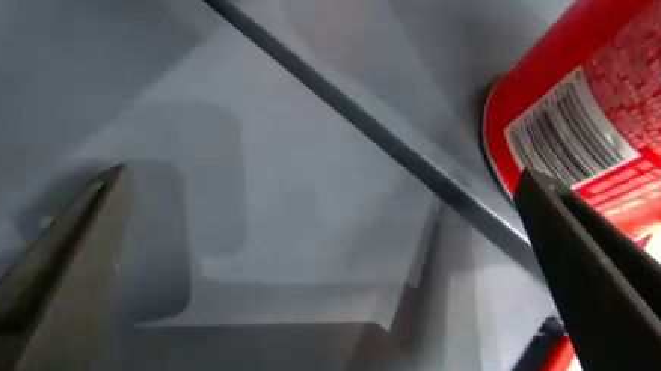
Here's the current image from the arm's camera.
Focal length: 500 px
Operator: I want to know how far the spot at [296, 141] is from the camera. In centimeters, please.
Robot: 15.4
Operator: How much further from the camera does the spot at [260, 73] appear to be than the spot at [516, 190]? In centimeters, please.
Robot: 2.7
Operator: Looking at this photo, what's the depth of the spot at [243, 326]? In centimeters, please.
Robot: 13.2
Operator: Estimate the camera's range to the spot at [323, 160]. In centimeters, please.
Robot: 15.3
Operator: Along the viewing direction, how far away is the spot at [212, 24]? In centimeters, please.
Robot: 16.3
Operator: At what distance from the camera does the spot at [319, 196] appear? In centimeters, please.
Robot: 14.9
